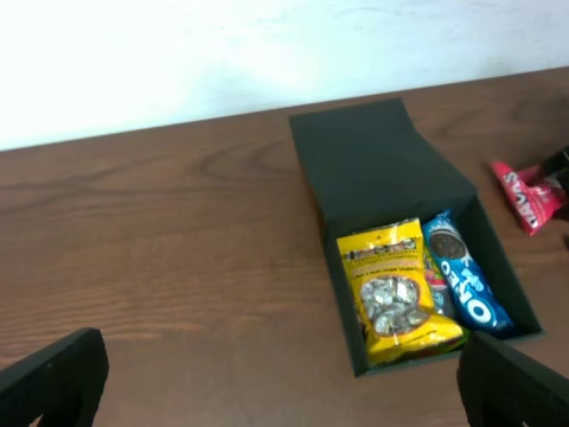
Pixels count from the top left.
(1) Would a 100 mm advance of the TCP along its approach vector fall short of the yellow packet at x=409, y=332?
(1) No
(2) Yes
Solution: (2) Yes
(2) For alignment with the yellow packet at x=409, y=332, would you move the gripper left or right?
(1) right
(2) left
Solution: (1) right
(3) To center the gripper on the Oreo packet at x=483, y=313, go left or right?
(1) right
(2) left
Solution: (1) right
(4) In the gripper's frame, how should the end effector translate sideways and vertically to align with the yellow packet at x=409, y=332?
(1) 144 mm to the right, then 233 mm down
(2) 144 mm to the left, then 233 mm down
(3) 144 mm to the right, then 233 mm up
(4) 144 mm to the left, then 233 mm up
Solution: (1) 144 mm to the right, then 233 mm down
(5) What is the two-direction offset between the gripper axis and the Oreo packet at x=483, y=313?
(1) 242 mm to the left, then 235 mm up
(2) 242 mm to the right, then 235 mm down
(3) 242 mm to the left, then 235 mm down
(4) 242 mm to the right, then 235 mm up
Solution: (2) 242 mm to the right, then 235 mm down
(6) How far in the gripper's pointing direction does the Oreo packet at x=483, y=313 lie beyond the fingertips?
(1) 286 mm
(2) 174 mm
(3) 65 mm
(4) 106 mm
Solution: (1) 286 mm
